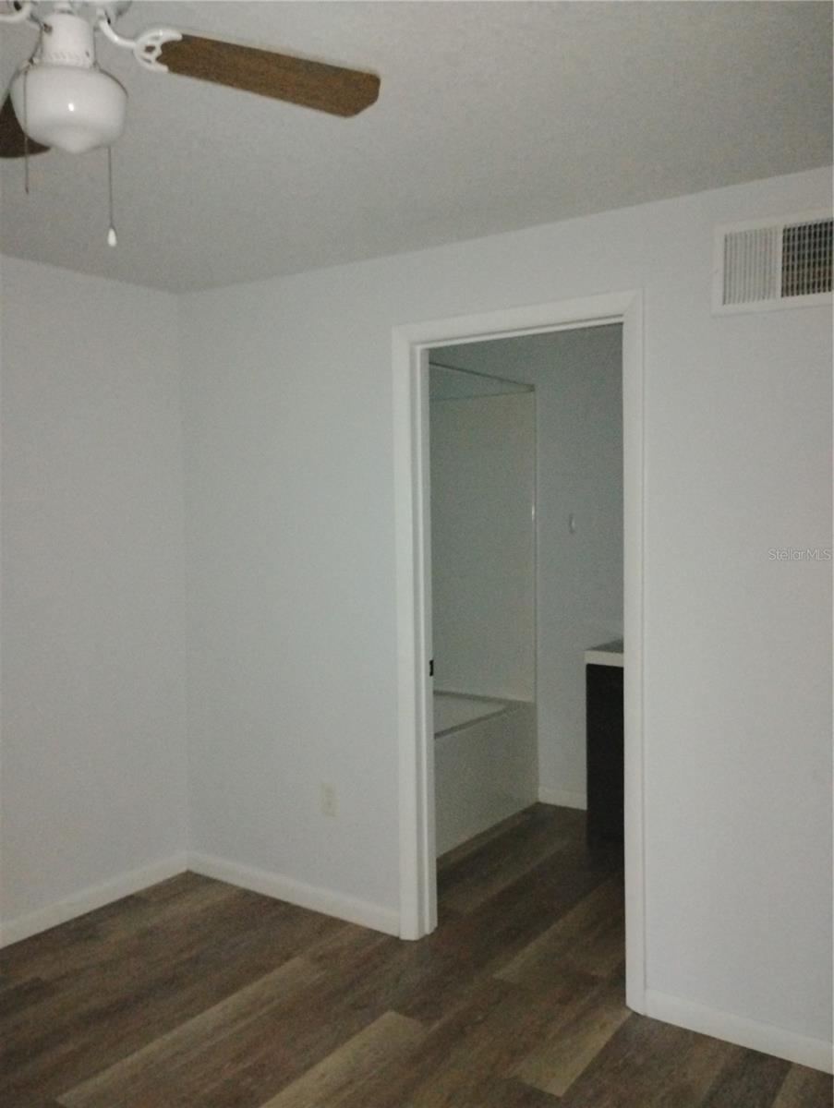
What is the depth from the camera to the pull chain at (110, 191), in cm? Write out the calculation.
Opposite edges: (111, 147), (112, 248)
Physical size parallel to the image plane ≈ 16.0 cm
Size in pixels = √((112 − 111)² + (248 − 147)²) = 101 px
Focal length ≈ 900 px
Distance from the camera = focal length × physical size / size in pixels = 900 × 16.0 / 101 = 142.6 cm
